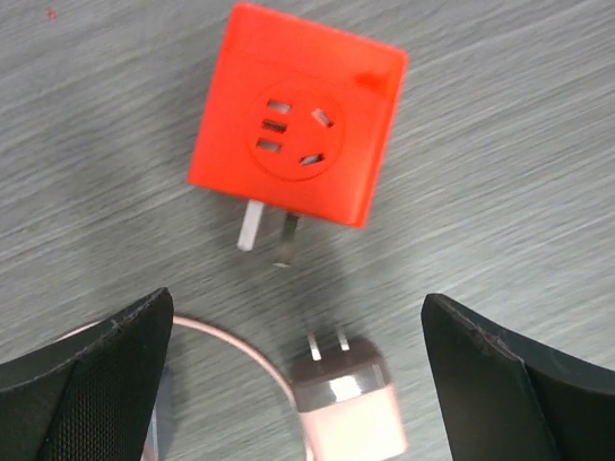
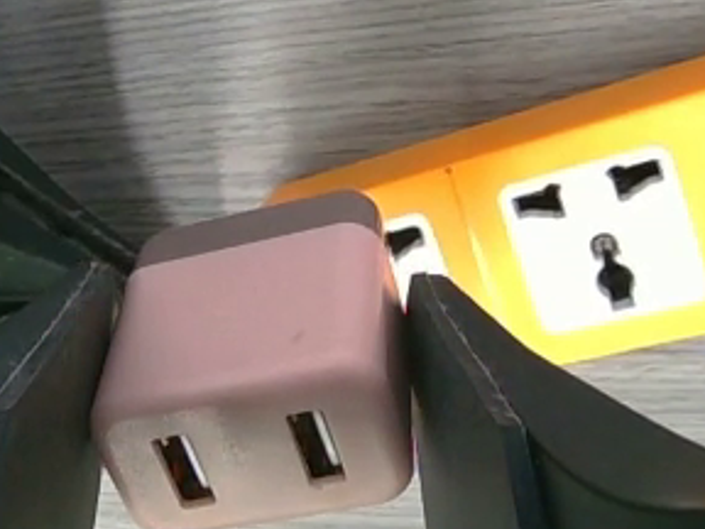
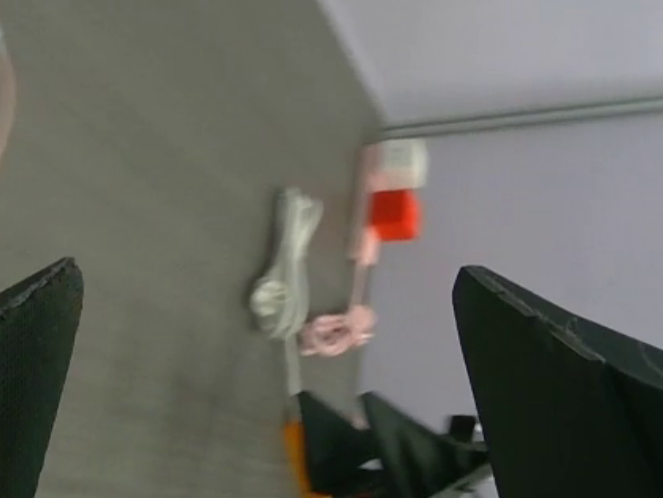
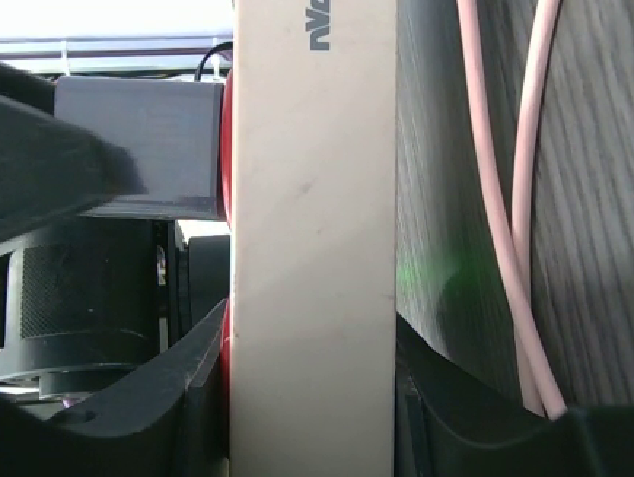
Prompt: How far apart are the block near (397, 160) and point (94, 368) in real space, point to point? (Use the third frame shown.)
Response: 0.636 m

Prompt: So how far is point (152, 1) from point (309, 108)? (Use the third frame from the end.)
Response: 0.047 m

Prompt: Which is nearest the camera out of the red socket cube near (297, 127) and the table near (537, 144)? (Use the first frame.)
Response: The red socket cube

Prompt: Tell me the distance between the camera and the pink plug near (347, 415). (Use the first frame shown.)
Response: 0.177 m

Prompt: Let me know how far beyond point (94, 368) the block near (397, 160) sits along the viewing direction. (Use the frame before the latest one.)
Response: 0.531 m

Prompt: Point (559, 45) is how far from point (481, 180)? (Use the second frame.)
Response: 0.041 m

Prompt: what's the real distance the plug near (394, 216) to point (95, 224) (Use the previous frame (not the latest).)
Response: 0.548 m

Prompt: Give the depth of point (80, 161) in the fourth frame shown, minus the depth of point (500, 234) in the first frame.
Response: -0.105 m

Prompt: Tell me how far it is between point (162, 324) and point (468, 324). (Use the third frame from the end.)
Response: 0.041 m

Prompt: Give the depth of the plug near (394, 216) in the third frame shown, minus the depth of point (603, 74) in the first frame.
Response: 0.714 m

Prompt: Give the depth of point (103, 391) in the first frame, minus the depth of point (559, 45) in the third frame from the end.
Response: -0.120 m

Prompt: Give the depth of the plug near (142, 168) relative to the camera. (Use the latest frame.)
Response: 0.117 m

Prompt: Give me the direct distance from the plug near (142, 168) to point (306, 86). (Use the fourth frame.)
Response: 0.041 m

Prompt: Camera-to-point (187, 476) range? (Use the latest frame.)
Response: 0.078 m

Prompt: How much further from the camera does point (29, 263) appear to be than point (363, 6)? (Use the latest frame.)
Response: 0.135 m

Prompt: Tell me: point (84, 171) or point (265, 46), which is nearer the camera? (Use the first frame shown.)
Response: Point (265, 46)

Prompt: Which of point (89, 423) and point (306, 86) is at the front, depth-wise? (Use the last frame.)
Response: Point (89, 423)

